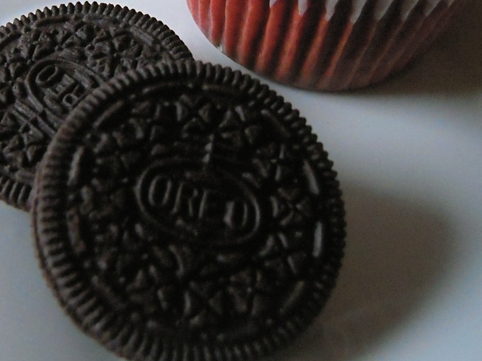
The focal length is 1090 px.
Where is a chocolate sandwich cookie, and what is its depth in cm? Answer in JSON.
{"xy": [189, 218], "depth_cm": 16.8}
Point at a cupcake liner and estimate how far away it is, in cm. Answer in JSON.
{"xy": [314, 2], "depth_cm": 19.3}
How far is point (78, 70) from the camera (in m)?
0.19
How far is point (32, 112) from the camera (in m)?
0.19
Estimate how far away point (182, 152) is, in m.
0.17
